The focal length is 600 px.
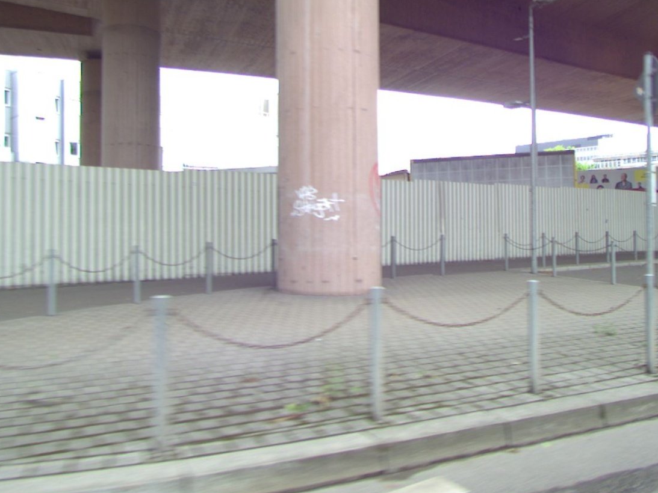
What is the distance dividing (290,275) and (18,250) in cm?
606

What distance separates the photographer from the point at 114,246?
13.7 metres

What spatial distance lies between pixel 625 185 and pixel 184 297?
25.5m

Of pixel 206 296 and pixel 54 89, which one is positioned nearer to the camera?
pixel 206 296

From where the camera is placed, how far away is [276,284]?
38.6ft

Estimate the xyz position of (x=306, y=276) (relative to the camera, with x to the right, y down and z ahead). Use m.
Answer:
(-0.40, 0.52, 10.68)

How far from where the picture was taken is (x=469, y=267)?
16.1 metres

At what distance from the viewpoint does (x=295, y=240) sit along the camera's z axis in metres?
10.8

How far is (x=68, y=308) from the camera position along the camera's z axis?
9.28 metres

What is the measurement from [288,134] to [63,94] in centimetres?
5690

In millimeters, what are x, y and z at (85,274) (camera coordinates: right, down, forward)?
(-5338, 592, 13282)

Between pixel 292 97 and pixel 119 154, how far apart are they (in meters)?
11.5

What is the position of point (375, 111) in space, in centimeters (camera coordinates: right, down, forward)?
(87, -240, 1097)

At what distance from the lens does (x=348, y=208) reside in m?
10.6

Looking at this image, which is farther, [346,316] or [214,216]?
[214,216]

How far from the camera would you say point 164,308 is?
29.4 feet

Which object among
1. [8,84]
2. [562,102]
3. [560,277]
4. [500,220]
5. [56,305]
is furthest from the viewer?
[8,84]

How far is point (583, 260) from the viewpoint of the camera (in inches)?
733

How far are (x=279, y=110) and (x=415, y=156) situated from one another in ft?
57.7

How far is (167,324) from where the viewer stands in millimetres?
7579

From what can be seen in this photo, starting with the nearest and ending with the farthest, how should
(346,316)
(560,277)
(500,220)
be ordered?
(346,316)
(560,277)
(500,220)

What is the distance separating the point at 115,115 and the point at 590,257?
1679 cm

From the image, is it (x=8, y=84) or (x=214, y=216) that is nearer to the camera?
(x=214, y=216)
